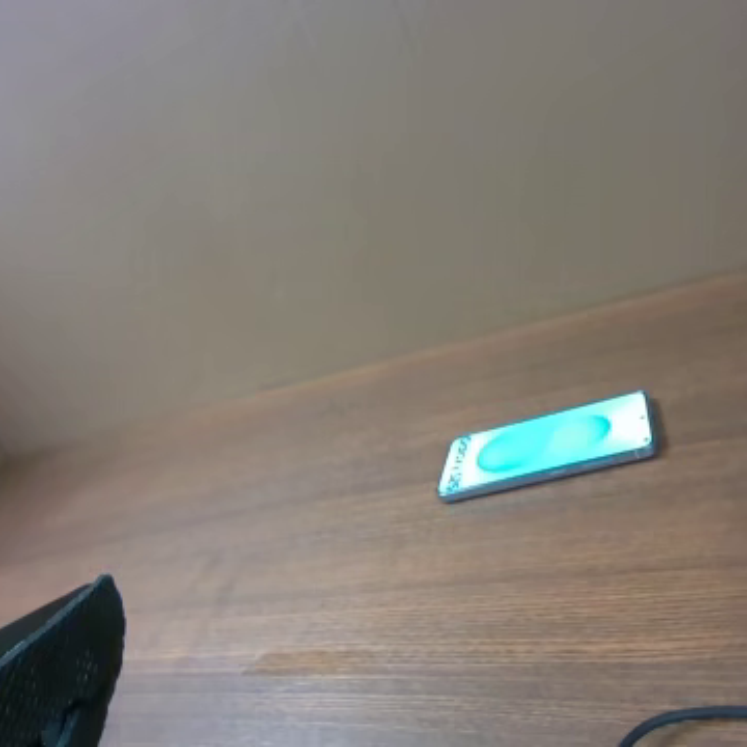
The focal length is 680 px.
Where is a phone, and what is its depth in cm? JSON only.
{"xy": [582, 438], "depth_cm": 43.9}
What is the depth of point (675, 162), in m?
0.545
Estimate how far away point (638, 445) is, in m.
0.409
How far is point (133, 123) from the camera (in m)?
0.654
